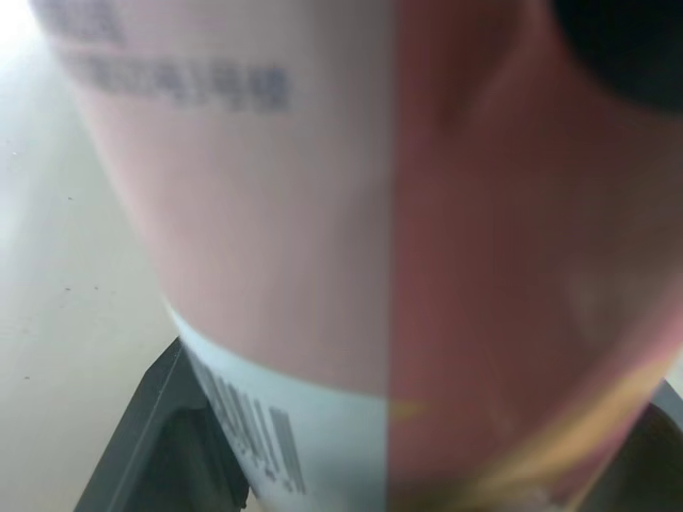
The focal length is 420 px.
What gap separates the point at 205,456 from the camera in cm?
6.4

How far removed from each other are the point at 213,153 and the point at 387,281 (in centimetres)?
2.9

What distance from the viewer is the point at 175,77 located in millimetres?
58

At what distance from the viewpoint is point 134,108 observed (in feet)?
0.235

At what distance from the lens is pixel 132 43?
0.061 m

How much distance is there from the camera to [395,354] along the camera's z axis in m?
0.053

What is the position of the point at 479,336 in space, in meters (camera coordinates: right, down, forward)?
(0.017, 0.010, 0.052)

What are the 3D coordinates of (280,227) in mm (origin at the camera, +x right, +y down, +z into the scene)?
(-8, -4, 54)

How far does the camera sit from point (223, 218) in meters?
0.058

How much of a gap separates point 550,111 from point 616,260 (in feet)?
0.066

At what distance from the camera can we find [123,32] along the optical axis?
0.203 ft

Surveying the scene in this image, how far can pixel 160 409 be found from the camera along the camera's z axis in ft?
0.198

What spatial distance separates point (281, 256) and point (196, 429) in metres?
0.031

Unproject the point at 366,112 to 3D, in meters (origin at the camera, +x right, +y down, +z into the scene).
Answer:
(0.003, -0.017, 0.050)

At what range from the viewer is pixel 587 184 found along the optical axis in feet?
0.164

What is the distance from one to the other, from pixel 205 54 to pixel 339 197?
27 mm
